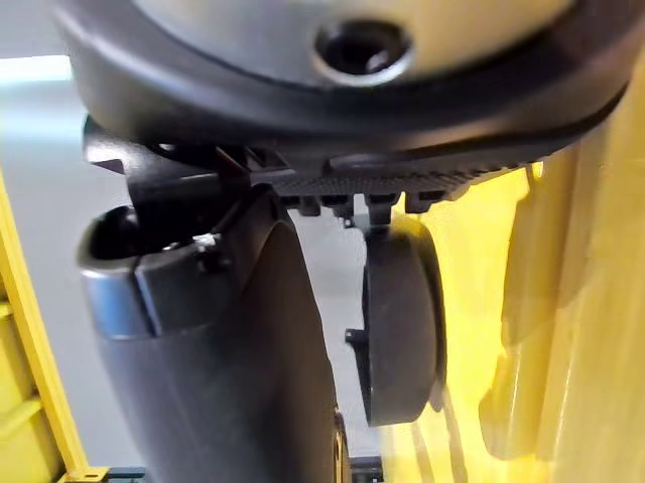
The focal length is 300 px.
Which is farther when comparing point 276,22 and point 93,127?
point 93,127

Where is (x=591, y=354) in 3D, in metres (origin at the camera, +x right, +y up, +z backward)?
(0.065, -0.027, -0.075)

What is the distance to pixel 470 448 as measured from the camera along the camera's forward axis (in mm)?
142

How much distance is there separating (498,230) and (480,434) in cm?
8.8

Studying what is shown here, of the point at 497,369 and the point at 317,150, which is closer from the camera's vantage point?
the point at 317,150

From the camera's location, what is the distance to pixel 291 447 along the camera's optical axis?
7.1cm

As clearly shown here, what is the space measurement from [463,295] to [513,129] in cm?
10.1

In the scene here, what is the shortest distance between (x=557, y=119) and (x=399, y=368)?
16.7 centimetres

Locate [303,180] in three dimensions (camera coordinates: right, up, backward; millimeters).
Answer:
(-7, 17, -81)

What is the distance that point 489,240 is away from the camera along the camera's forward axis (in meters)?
0.11

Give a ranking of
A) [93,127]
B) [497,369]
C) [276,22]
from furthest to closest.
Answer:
[497,369], [93,127], [276,22]

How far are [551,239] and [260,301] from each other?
76mm

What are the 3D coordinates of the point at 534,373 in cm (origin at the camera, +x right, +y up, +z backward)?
(6.2, -3.8, -9.2)

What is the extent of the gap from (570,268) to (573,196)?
1.8cm

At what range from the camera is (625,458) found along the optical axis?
71 millimetres

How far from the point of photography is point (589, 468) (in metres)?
0.08

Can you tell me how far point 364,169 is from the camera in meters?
0.07

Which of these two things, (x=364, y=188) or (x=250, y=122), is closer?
(x=250, y=122)

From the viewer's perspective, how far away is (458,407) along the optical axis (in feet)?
0.51

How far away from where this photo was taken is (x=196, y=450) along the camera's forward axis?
2.43 inches

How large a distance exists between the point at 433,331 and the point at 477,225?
82 millimetres

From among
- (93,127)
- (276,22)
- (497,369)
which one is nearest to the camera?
(276,22)

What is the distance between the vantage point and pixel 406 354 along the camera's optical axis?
7.27 inches
